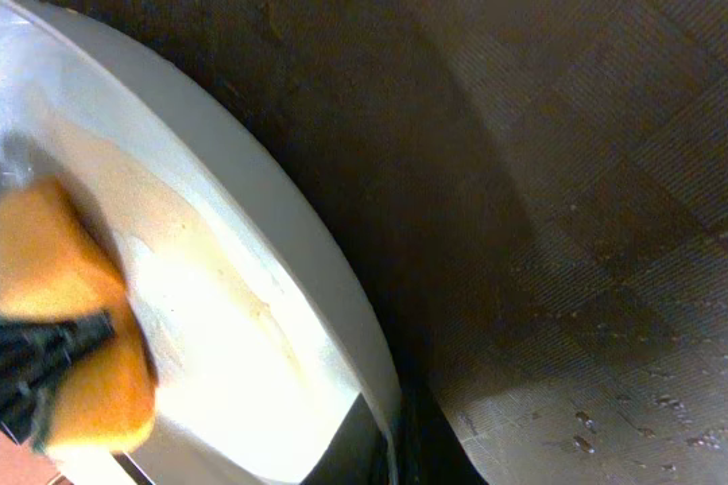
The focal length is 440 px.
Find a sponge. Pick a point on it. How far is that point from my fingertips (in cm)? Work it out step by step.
Where the fingertips would meet: pixel (395, 401), depth ≈ 9.5 cm
Sponge: pixel (47, 278), depth ≈ 12.9 cm
Forward = object depth - fingertip depth = 12.9 - 9.5 = 3.4 cm
Right of the fingertips ≈ -10.4 cm
Down from the fingertips ≈ -2.4 cm
Distance = √(forward² + right² + down²) = √(3.4² + (-10.4)² + (-2.4)²) = 11.2 cm
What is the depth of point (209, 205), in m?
0.096
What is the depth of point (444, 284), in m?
0.080
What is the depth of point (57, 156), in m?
0.125
